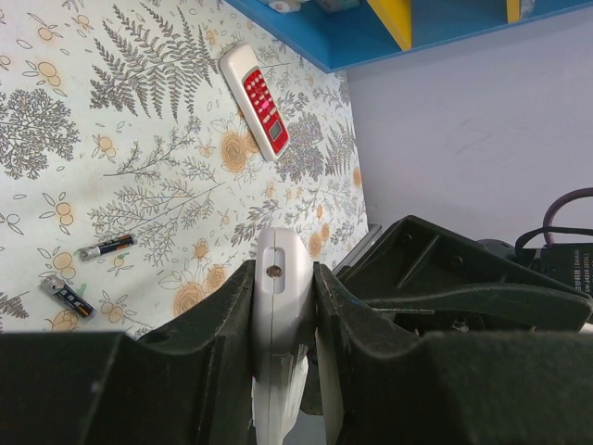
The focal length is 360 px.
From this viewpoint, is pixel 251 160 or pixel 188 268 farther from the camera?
pixel 251 160

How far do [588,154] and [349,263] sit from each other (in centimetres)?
42.8

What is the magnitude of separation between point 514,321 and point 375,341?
145 millimetres

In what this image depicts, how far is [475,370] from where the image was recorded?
0.104ft

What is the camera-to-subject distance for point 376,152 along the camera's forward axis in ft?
2.481

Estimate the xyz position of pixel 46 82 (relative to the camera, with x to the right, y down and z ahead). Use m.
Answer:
(-0.166, -0.098, 0.246)

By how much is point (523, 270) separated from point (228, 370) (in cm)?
17.0

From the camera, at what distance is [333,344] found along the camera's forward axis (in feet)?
0.251

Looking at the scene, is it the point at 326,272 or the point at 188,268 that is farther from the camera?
the point at 188,268

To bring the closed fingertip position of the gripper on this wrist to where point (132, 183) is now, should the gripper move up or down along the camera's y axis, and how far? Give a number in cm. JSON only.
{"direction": "up", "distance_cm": 5.4}

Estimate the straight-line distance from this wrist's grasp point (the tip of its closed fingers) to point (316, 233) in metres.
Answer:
0.426

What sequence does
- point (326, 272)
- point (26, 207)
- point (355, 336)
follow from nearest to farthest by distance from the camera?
point (355, 336), point (326, 272), point (26, 207)

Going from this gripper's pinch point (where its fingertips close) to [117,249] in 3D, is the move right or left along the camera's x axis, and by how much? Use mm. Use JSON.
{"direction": "left", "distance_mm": 132}

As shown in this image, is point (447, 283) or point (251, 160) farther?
point (251, 160)

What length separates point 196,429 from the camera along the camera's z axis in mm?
60

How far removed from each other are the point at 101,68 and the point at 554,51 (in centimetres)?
64.4

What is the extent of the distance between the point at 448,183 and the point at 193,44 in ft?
1.783

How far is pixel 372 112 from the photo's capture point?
28.86 inches

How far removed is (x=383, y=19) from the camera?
440mm

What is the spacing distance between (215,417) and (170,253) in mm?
287

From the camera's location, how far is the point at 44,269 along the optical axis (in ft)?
0.800

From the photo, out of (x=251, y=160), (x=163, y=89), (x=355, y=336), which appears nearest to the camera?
(x=355, y=336)

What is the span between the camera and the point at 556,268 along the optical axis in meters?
0.242

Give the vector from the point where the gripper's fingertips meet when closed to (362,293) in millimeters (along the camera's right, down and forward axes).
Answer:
(36, 13, 20)

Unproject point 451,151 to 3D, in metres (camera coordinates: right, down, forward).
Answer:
(0.307, -0.140, 0.684)

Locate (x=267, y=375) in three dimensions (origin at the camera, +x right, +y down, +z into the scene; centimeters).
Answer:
(-0.7, 4.9, 12.0)

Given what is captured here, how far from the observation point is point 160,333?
0.075m
